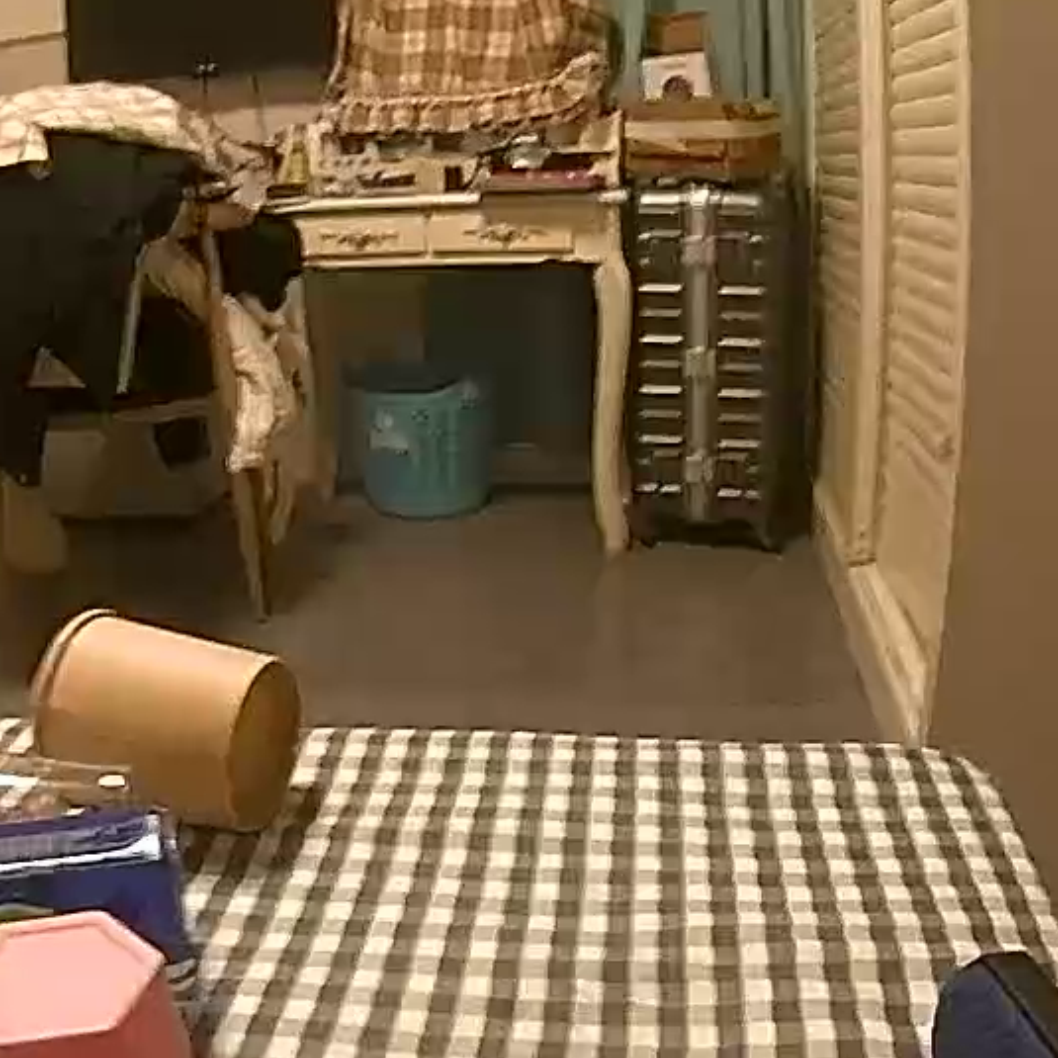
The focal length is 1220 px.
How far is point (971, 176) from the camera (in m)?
1.038
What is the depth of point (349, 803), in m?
0.516
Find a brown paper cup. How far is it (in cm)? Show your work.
Position in the image: (196, 720)
Edge pixels: (33, 686), (292, 756)
Size in pixels = sqrt((292 - 33)^2 + (756 - 686)^2) = 268 px
True size: about 11.2 cm
Distance = focal length * true size / size in pixels = 1220 * 11.2 / 268 = 51.0 cm
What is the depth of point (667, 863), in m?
0.461
